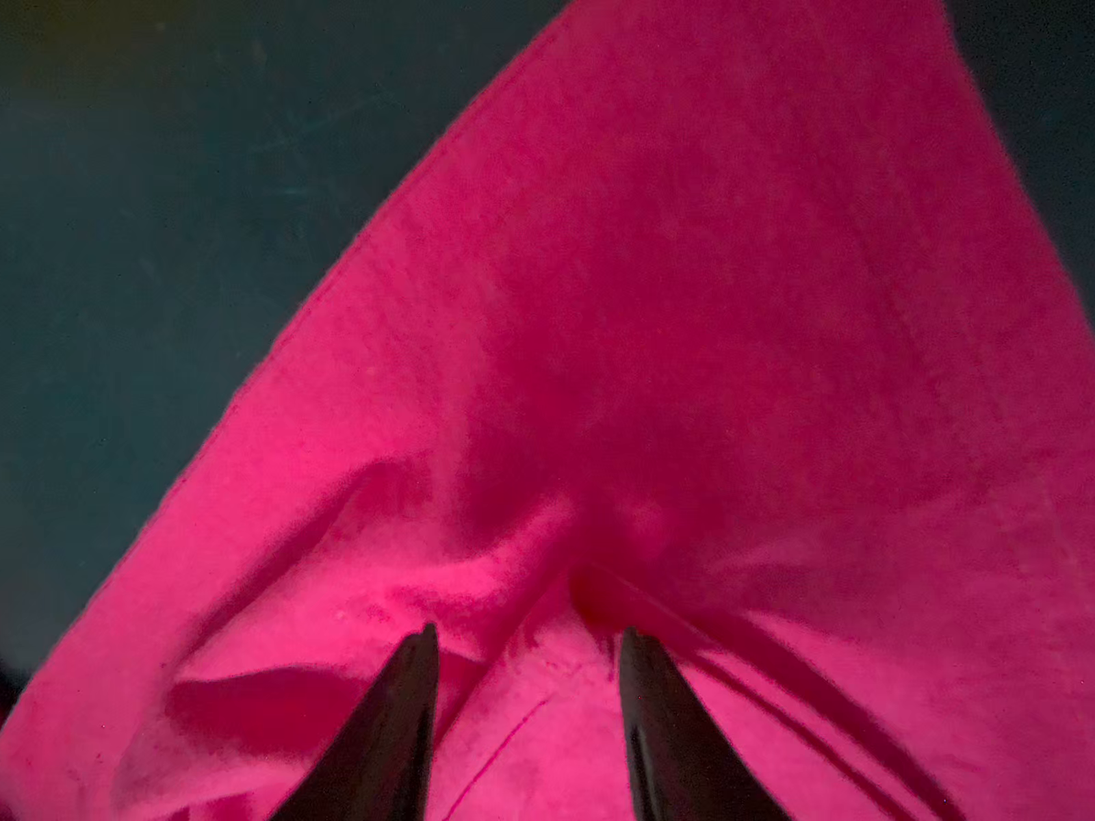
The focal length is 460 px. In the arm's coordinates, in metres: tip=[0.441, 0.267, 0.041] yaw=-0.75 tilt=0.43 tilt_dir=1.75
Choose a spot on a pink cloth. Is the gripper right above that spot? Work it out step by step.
Pink cloth: at (688, 374)
Where the gripper would land: (541, 603)
Offset right in the picture: about 0.030 m
Offset up in the picture: about 0.056 m
Picture right, in the arm's axes = (cos(yaw), sin(yaw)) = (cos(-0.75), sin(-0.75)) = (0.732, -0.682)
Picture up, in the arm's axes = (-sin(yaw), cos(yaw)) = (0.682, 0.732)
Move = offset right * picture right + offset up * picture up = 0.030 * (0.732, -0.682) + 0.056 * (0.682, 0.732) = (0.060, 0.021) m
Target = tip + move = (0.441, 0.267) + (0.060, 0.021) = (0.501, 0.288) m
Length of the move = sqrt(0.060^2 + 0.021^2) = 0.064 m
Lined up (within 0.02 m)? 0.064 >= 0.02, so no
